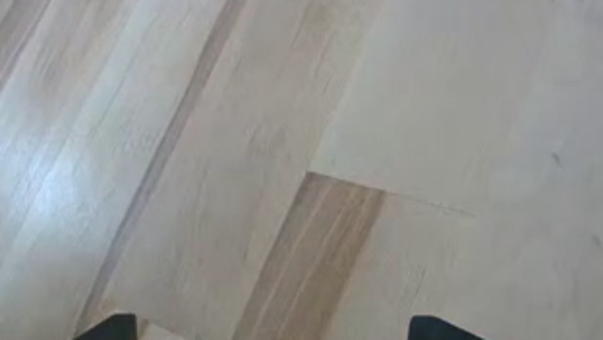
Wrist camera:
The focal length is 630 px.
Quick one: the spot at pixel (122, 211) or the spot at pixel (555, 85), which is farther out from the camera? spot at pixel (122, 211)
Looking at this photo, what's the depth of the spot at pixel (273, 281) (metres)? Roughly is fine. 0.16
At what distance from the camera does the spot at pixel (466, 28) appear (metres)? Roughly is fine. 0.17
